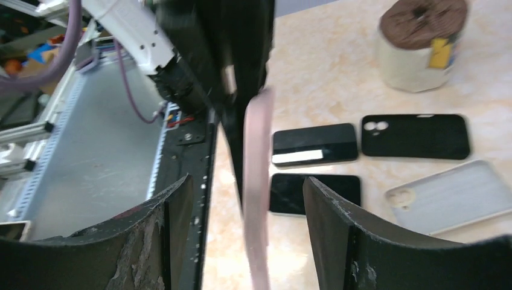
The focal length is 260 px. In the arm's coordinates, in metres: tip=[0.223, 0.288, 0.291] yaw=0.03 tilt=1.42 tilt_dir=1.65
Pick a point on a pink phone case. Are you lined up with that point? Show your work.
Pink phone case: pixel (260, 108)
Going straight down, the gripper lands at: (254, 188)
Error right in the picture ≈ 0.011 m
Error up in the picture ≈ 0.041 m
Picture right, in the arm's axes = (cos(yaw), sin(yaw)) = (cos(0.03), sin(0.03)) = (1.000, 0.030)
Picture up, in the arm's axes = (-sin(yaw), cos(yaw)) = (-0.030, 1.000)
Move = error right × picture right + error up × picture up = 0.011 × (1.000, 0.030) + 0.041 × (-0.030, 1.000) = (0.010, 0.041) m
New position = tip + move = (0.223, 0.288) + (0.010, 0.041) = (0.233, 0.329) m
Length of the move = √(0.010² + 0.041²) = 0.042 m
Lined up (within 0.02 m)? 0.042 ≥ 0.02, so no
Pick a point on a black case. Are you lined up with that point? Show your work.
Black case: pixel (422, 136)
Going straight down, the gripper lands at: (254, 188)
Error right in the picture ≈ 0.197 m
Error up in the picture ≈ 0.167 m
Picture right, in the arm's axes = (cos(yaw), sin(yaw)) = (cos(0.03), sin(0.03)) = (1.000, 0.030)
Picture up, in the arm's axes = (-sin(yaw), cos(yaw)) = (-0.030, 1.000)
Move = error right × picture right + error up × picture up = 0.197 × (1.000, 0.030) + 0.167 × (-0.030, 1.000) = (0.192, 0.173) m
New position = tip + move = (0.223, 0.288) + (0.192, 0.173) = (0.415, 0.461) m
Length of the move = √(0.192² + 0.173²) = 0.258 m
Lined up (within 0.02 m)? 0.258 ≥ 0.02, so no
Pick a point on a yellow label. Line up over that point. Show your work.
Yellow label: pixel (441, 46)
Going straight down, the gripper lands at: (254, 188)
Error right in the picture ≈ 0.228 m
Error up in the picture ≈ 0.253 m
Picture right, in the arm's axes = (cos(yaw), sin(yaw)) = (cos(0.03), sin(0.03)) = (1.000, 0.030)
Picture up, in the arm's axes = (-sin(yaw), cos(yaw)) = (-0.030, 1.000)
Move = error right × picture right + error up × picture up = 0.228 × (1.000, 0.030) + 0.253 × (-0.030, 1.000) = (0.220, 0.260) m
New position = tip + move = (0.223, 0.288) + (0.220, 0.260) = (0.443, 0.548) m
Length of the move = √(0.220² + 0.260²) = 0.341 m
Lined up to begin with (within 0.02 m)? 0.341 ≥ 0.02, so no
